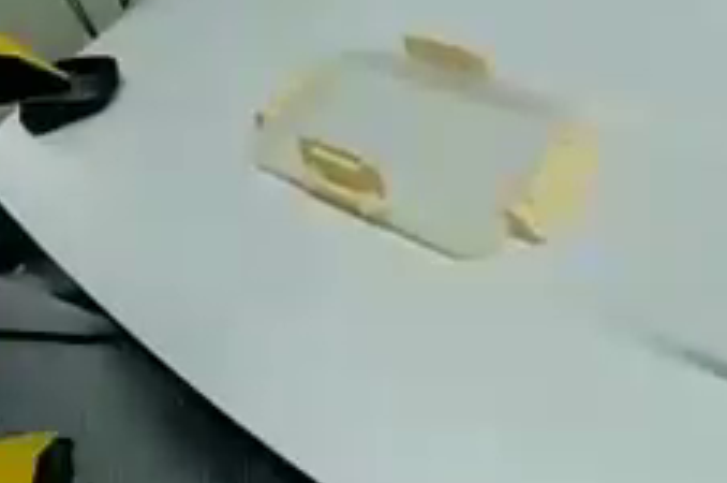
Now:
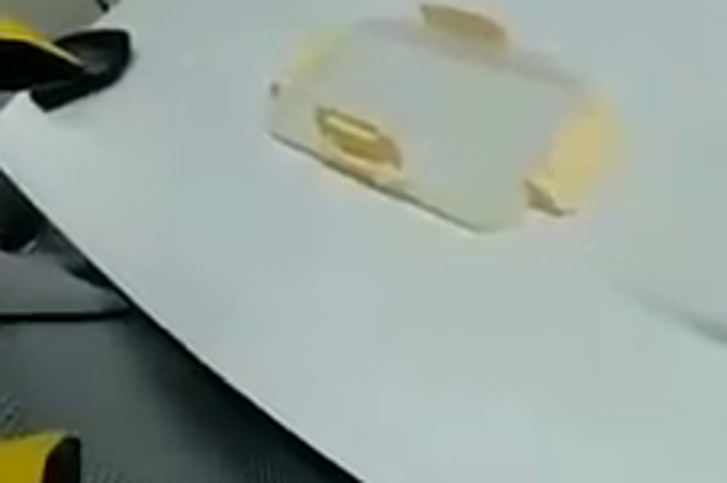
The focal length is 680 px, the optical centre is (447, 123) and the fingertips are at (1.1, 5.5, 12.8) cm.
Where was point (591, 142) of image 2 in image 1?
[569, 171]
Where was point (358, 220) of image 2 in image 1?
[341, 248]
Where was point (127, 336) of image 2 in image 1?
[116, 359]
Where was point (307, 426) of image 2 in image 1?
[291, 450]
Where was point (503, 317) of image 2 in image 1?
[484, 343]
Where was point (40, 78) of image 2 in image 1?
[29, 91]
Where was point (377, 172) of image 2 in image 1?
[361, 201]
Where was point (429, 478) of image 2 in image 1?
out of view
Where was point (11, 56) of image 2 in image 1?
out of view
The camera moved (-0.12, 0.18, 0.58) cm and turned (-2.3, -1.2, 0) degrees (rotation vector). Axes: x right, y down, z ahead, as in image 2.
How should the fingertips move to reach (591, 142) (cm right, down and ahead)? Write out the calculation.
Match in image 1: (569, 171)
Lens distortion: small
With the camera's turn undone = (569, 171) rotated by (2.3, 1.2, 0) degrees = (583, 144)
Parallax in x = 583 − 591 = -8 px, too small to triangulate
Depth ≈ 32.9 cm
Right of the camera = (x − centre x) × depth ÷ focal length = (591 − 447) × 32.9 ÷ 680 = 7.0 cm
Down from the camera = (y − centre y) × depth ÷ focal length = (142 − 123) × 32.9 ÷ 680 = 0.9 cm
Offset = (right, down, depth) − fingertips = (7.0, 0.9, 32.9) − (1.1, 5.5, 12.8) = (5.9, -4.6, 20.1) cm
Between the fingers? no
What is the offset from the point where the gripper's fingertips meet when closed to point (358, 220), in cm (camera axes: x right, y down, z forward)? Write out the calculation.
Match in image 1: (341, 248)
Lens distortion: small
With the camera's turn undone = (341, 248) rotated by (2.3, 1.2, 0) degrees = (356, 220)
Parallax in x = 356 − 358 = -2 px, too small to triangulate
Depth ≈ 32.6 cm
Right of the camera = (x − centre x) × depth ÷ focal length = (358 − 447) × 32.6 ÷ 680 = -4.3 cm
Down from the camera = (y − centre y) × depth ÷ focal length = (220 − 123) × 32.6 ÷ 680 = 4.7 cm
Offset = (right, down, depth) − fingertips = (-4.3, 4.7, 32.6) − (1.1, 5.5, 12.8) = (-5.4, -0.8, 19.8) cm
Between the fingers? no
